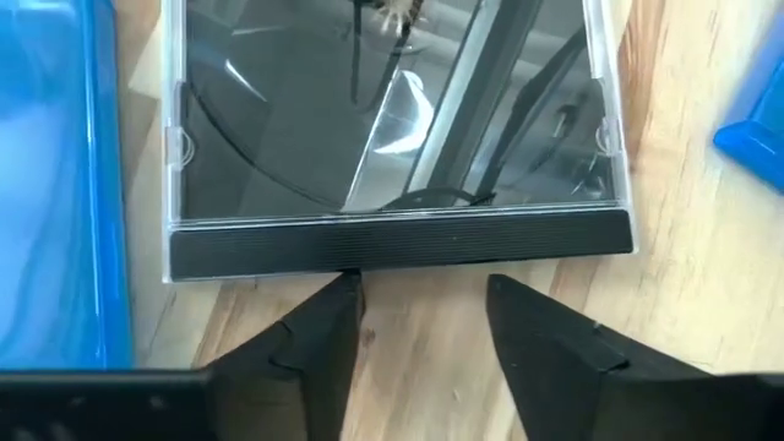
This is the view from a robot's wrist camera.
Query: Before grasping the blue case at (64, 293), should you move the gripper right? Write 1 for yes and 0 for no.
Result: 0
